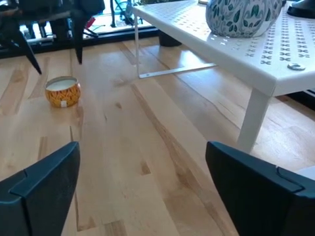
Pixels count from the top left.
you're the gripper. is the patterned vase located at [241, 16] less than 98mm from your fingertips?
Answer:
No
